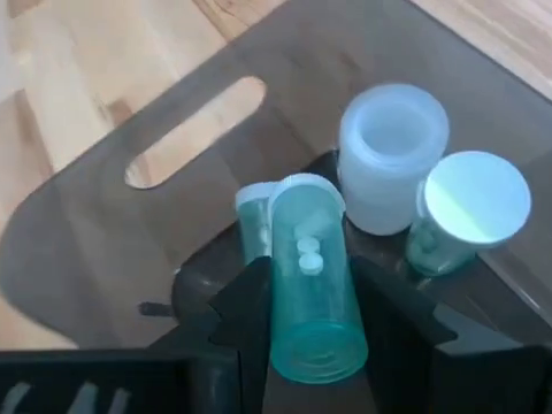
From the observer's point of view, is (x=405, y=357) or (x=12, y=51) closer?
(x=405, y=357)

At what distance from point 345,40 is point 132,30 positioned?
141 mm

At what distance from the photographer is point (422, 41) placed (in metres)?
0.19

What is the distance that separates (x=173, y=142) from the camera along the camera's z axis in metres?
0.21

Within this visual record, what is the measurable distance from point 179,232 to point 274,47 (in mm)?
117

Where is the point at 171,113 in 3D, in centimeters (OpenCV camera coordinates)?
(-6.0, -5.4, 21.5)

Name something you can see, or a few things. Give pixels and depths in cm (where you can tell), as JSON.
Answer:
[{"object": "pale green medicine bottle", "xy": [309, 276], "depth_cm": 8.8}, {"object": "white cap", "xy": [468, 207], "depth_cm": 10.5}, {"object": "whitish bottle", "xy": [393, 155]}]

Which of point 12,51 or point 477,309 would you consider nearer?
point 477,309

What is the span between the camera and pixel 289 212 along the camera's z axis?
104mm

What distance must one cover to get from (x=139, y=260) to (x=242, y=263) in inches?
2.15

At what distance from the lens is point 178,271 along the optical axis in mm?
182

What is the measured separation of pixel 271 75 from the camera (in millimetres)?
207

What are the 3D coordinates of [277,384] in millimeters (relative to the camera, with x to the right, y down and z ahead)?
(1, 74, 154)

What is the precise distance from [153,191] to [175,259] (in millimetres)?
41

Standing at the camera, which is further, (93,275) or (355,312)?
(93,275)

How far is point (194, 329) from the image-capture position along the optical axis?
0.06 meters

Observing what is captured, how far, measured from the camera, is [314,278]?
0.288 feet

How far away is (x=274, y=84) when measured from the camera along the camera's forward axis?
0.20m
